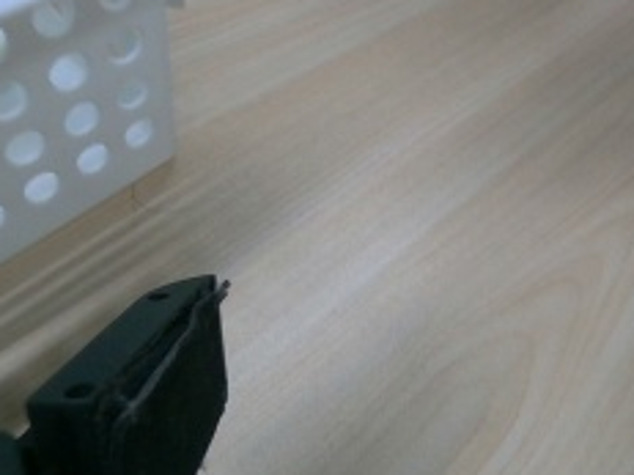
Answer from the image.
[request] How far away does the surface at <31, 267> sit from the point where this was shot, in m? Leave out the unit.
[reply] 0.173
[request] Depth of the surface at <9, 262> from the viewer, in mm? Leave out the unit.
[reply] 173
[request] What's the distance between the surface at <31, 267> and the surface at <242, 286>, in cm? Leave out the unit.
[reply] 5.6
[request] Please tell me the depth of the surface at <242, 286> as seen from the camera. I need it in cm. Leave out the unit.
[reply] 17.5
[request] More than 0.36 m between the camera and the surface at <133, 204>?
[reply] no
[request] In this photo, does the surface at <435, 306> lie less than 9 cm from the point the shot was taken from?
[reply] no
